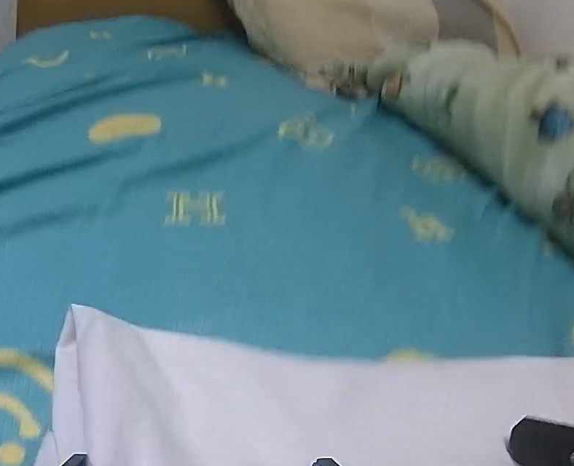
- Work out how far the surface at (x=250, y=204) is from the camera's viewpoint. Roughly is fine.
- Approximately 41 cm.
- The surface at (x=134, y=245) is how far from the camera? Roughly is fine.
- Somewhere near 32 cm.
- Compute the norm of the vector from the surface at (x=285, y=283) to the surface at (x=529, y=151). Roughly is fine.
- I'd say 38 cm.
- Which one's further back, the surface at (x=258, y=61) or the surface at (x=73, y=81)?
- The surface at (x=258, y=61) lies farther out.
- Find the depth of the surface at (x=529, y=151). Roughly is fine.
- The surface at (x=529, y=151) sits about 56 cm away.
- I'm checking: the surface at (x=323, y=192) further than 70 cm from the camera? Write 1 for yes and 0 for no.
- 0
